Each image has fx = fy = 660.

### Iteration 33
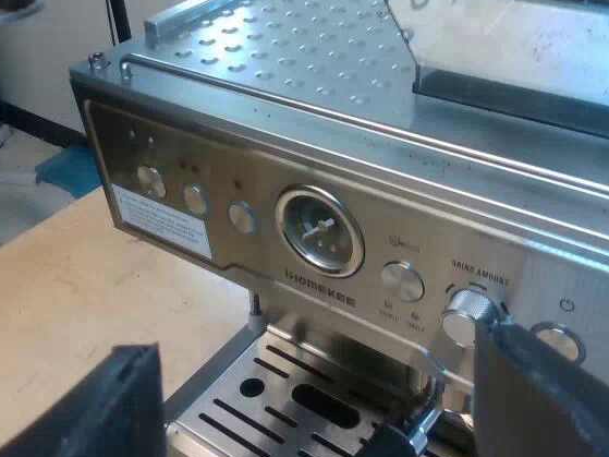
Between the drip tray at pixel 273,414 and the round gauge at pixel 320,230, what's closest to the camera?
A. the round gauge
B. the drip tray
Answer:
A
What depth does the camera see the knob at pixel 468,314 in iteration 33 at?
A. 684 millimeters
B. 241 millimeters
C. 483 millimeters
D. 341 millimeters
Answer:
B
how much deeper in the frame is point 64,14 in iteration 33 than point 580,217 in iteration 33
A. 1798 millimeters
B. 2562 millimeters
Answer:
A

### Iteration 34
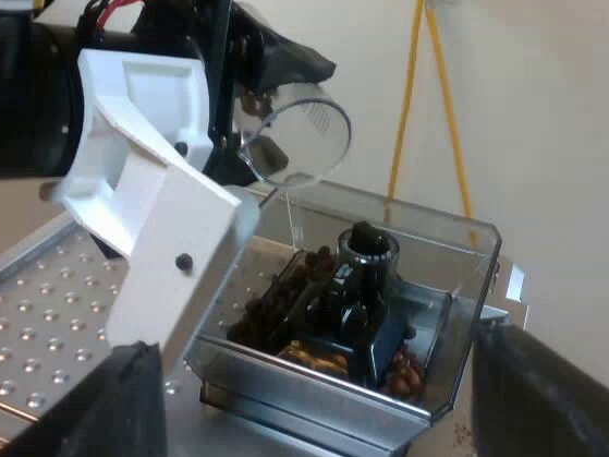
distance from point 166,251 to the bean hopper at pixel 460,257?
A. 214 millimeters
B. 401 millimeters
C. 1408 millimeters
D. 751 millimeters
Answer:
A
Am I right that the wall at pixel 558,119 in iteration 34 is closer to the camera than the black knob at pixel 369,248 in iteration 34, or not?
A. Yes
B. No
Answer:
B
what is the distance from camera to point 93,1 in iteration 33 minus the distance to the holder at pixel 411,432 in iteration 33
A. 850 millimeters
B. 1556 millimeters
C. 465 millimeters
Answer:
B
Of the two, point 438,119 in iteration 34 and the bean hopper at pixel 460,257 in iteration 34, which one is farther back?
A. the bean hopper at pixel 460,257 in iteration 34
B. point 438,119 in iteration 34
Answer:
B
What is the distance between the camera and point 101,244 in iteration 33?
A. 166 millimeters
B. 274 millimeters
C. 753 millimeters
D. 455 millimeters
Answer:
C
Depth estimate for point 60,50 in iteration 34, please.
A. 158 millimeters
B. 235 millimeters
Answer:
B
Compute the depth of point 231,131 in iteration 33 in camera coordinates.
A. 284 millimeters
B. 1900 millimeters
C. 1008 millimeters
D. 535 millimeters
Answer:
A
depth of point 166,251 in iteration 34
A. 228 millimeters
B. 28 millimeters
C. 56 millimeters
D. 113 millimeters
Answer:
A
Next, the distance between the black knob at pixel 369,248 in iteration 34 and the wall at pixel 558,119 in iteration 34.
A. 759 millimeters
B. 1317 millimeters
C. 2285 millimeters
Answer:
A
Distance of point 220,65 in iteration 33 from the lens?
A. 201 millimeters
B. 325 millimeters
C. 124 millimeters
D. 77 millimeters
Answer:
B
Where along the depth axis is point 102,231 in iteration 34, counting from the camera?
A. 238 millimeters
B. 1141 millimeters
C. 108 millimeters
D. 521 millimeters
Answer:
A
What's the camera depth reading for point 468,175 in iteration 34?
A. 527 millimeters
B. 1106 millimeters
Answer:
B
